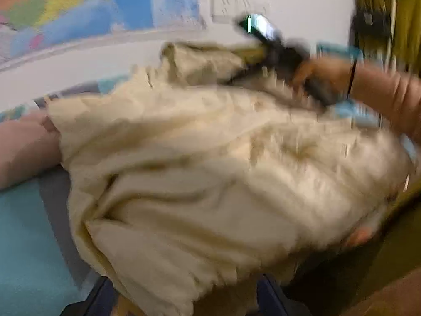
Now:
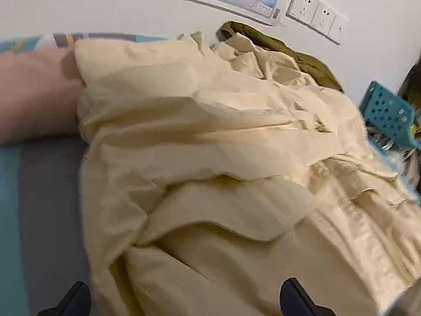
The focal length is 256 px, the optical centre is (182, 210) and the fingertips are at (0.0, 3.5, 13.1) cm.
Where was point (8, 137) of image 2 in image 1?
[23, 175]
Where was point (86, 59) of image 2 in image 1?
[56, 116]
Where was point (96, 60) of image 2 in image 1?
[63, 114]
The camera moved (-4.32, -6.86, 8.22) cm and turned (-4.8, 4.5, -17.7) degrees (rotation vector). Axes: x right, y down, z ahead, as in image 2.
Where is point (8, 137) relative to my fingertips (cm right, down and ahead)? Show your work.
Match in image 1: (23, 175)
Lens distortion: too large to triangulate
Estimated depth: about 18.8 cm
Right of the camera: about -16.0 cm
Down from the camera: about -6.8 cm
Offset = (right, down, depth) - fingertips = (-16.0, -6.8, 18.8) - (0.0, 3.5, 13.1) = (-16.0, -10.3, 5.7) cm
Between the fingers? no
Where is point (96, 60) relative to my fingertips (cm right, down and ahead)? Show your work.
Match in image 1: (63, 114)
Lens distortion: too large to triangulate
Estimated depth: about 23.3 cm
Right of the camera: about -9.4 cm
Down from the camera: about -16.3 cm
Offset = (right, down, depth) - fingertips = (-9.4, -16.3, 23.3) - (0.0, 3.5, 13.1) = (-9.4, -19.8, 10.2) cm
Between the fingers? no
